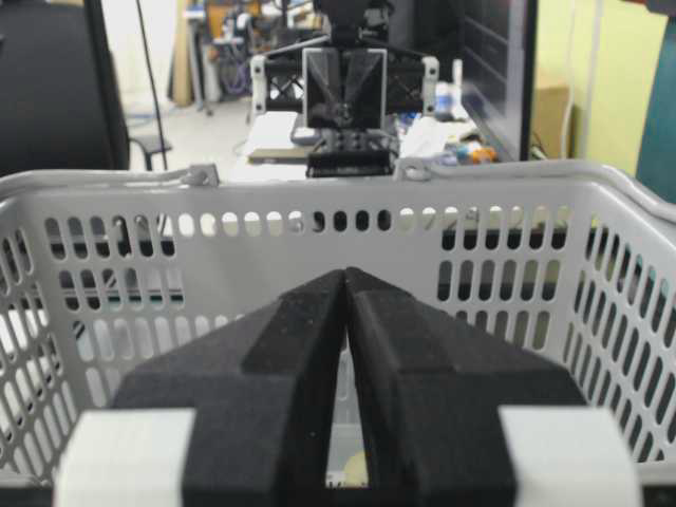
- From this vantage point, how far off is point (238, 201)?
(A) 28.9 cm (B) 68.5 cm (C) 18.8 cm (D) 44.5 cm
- D
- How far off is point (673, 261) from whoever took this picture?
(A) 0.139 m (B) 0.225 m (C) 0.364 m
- C
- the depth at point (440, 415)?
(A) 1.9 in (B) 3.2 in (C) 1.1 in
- B
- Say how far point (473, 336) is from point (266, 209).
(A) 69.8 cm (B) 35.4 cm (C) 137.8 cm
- B
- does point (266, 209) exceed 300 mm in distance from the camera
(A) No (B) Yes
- B
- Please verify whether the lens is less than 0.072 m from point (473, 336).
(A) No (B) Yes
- A
